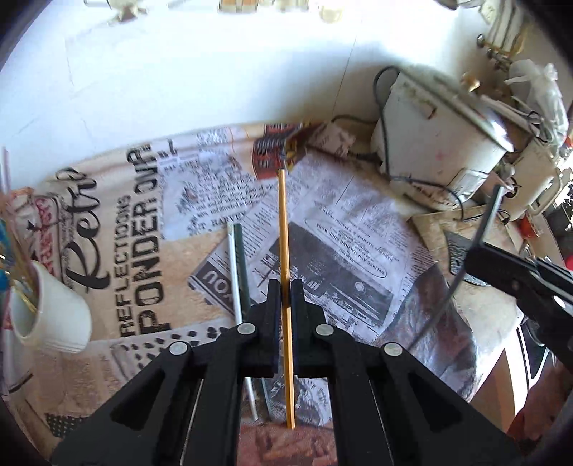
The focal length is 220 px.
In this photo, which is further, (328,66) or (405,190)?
(405,190)

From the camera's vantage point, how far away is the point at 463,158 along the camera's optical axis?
0.775ft

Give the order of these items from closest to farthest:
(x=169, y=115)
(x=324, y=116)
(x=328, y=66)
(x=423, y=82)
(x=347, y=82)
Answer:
(x=423, y=82)
(x=169, y=115)
(x=328, y=66)
(x=347, y=82)
(x=324, y=116)

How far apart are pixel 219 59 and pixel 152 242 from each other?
263 millimetres

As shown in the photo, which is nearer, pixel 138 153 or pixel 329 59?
pixel 138 153

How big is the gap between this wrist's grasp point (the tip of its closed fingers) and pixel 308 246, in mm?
147

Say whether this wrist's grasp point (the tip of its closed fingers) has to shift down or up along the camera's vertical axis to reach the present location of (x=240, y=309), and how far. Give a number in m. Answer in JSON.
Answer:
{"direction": "down", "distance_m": 0.048}

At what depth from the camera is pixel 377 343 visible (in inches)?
8.62

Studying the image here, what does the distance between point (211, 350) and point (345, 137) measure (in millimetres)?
368

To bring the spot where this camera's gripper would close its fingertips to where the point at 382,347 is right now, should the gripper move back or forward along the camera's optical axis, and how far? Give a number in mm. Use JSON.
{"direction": "back", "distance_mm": 65}

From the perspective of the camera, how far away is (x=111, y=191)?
0.886 feet

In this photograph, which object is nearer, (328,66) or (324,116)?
(328,66)

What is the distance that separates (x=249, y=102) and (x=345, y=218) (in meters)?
0.237

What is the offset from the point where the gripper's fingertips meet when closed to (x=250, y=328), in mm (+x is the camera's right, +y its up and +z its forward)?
(-14, -3, -51)

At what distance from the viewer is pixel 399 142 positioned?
308 mm

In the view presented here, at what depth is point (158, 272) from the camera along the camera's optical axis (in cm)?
22.5

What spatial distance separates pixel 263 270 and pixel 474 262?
209mm

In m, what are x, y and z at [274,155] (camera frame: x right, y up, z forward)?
(-0.021, 0.129, 0.364)

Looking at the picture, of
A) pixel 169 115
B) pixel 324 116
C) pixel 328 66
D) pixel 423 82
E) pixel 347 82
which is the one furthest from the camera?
pixel 324 116

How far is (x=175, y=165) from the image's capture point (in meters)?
0.319

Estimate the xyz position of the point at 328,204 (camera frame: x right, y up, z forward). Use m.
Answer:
(0.061, 0.040, 0.322)

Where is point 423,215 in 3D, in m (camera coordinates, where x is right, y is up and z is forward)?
(0.235, 0.027, 0.326)

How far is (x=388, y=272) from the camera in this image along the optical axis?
27.3 cm

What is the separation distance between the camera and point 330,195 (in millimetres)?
332

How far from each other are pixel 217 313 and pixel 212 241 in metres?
0.089

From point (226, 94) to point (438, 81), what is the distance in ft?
1.068

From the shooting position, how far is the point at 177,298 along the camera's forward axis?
0.700ft
